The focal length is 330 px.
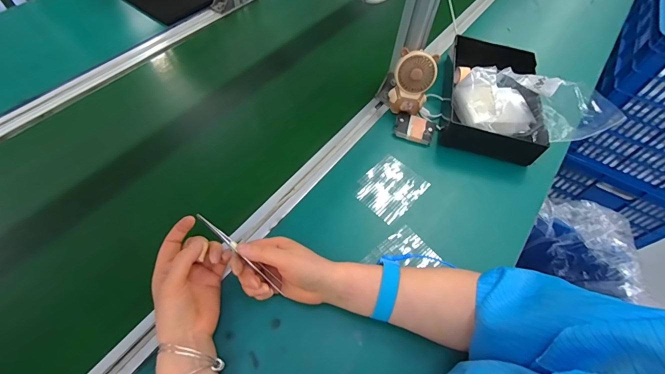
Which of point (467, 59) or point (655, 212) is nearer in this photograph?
point (467, 59)

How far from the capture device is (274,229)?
47.3cm

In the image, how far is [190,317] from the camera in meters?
0.35

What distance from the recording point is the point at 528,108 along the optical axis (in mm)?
586

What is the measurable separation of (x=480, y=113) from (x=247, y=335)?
1.528ft

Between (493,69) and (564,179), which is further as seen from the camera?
(564,179)

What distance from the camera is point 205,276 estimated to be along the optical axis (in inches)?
15.76

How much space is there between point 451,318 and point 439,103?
1.317 feet

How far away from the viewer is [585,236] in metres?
0.67

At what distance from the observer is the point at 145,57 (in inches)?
26.20

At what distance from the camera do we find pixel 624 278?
0.63 meters

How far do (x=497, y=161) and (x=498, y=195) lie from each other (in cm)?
6.3

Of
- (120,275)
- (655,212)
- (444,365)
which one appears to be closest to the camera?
(444,365)

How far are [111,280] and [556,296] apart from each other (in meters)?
0.87

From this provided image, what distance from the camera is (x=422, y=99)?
0.58 meters

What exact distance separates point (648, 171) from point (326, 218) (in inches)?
41.01

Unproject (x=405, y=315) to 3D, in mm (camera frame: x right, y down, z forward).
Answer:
(86, 150, 388)

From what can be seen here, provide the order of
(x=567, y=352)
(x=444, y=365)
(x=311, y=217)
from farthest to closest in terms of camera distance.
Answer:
(x=311, y=217), (x=444, y=365), (x=567, y=352)

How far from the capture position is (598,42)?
2.777 ft

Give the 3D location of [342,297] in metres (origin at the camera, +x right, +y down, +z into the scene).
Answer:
(0.011, 0.130, 0.389)

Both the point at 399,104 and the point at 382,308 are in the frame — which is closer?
the point at 382,308

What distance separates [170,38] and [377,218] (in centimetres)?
57.0

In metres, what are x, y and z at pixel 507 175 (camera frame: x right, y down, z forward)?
(0.295, -0.019, 0.561)
